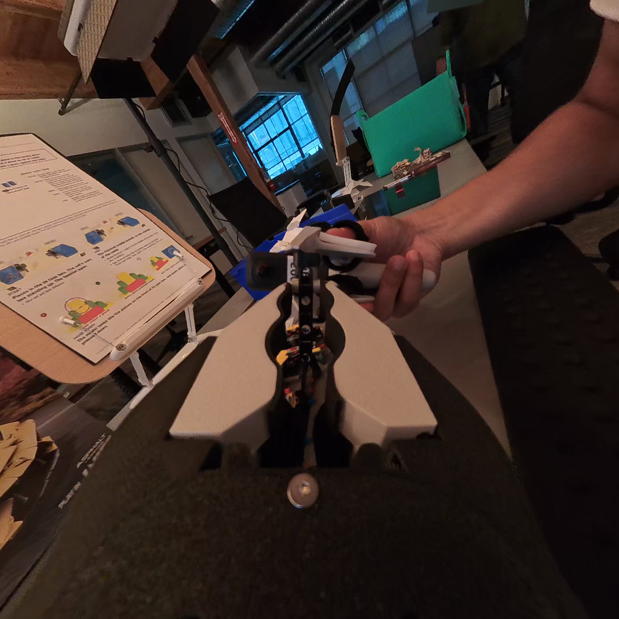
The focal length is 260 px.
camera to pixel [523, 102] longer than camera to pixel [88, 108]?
nope
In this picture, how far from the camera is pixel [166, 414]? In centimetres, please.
6.7 cm
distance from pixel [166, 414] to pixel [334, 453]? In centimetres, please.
21.4 cm
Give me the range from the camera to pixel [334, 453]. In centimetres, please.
24.3 cm
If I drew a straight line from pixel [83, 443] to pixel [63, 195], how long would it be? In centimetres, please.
44.5 cm
